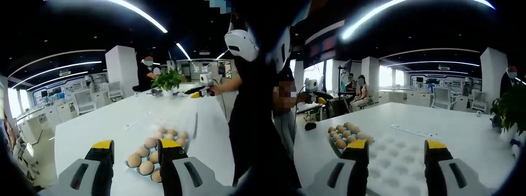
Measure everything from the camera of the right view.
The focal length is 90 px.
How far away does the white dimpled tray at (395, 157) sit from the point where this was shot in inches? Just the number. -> 8.6
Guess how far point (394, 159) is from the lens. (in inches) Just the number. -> 8.1
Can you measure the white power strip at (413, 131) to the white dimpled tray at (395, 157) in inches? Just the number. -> 9.1
